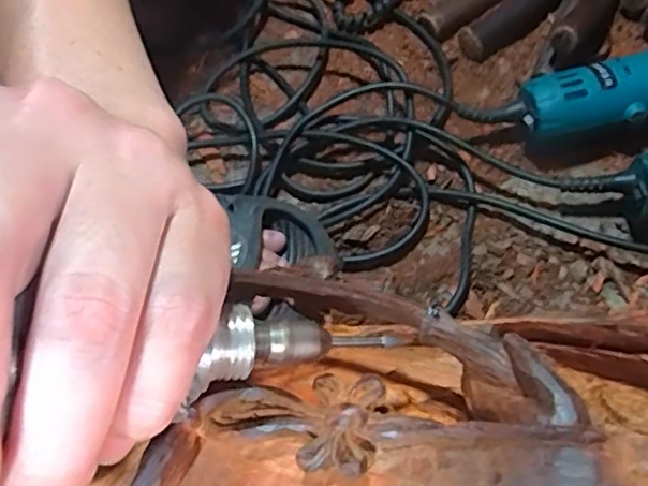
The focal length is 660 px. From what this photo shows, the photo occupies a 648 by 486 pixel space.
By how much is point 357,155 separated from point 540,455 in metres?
0.398

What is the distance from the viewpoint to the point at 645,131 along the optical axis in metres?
0.479

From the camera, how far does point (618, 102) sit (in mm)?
469

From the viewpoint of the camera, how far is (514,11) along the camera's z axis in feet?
1.868

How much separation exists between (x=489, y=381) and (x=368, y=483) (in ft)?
0.124

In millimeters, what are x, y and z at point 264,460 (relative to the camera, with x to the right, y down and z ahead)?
(-15, 57, 170)

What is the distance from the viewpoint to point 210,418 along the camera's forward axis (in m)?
0.175

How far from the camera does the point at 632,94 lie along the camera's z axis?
468 millimetres

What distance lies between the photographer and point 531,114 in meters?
0.471

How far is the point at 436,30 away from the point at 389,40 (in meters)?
0.040

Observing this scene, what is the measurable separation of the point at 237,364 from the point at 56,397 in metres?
0.048

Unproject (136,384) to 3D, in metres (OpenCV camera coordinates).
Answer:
(-0.035, 0.027, 0.126)

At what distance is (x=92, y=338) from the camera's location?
0.380 ft

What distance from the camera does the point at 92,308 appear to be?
0.116 metres

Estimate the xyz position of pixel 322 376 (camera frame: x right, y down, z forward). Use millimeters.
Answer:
(0, 34, 169)

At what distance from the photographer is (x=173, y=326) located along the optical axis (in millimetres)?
129
